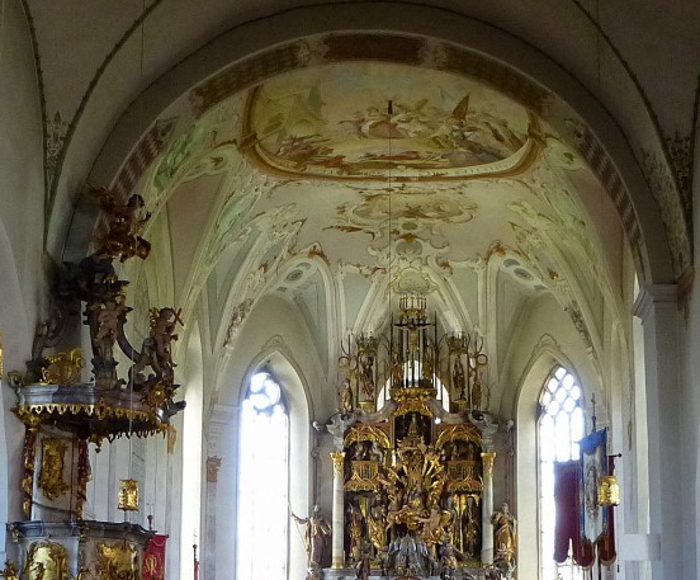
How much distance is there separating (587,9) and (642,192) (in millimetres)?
2061

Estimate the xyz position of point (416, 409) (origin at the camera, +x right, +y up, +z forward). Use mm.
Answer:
(1228, -2199, 26374)

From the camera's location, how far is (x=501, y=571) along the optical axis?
2584 cm

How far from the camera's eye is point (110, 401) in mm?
13031

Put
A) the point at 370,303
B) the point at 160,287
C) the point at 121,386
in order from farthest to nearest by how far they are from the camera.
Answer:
the point at 370,303 > the point at 160,287 > the point at 121,386

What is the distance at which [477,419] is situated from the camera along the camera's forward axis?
1049 inches

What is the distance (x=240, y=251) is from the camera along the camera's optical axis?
883 inches

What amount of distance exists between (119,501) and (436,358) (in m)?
11.6

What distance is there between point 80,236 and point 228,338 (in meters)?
9.66

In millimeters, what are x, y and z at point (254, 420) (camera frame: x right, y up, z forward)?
(-1811, -2474, 27102)

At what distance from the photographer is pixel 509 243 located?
23.6 metres

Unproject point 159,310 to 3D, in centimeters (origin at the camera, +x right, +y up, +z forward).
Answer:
(-184, -20, 1392)

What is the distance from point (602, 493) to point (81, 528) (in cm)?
616

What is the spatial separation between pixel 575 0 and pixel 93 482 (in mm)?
7707

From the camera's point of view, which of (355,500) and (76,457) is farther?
(355,500)

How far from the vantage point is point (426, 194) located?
2205cm

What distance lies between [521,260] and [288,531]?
7.07 meters

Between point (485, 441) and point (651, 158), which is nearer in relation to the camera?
point (651, 158)

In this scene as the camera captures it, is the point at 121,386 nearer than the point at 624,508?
Yes

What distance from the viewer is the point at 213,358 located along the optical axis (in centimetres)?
2345

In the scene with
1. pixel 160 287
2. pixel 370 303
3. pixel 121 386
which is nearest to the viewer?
pixel 121 386

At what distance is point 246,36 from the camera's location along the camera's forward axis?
14.9 meters

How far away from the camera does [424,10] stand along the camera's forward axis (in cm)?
1511
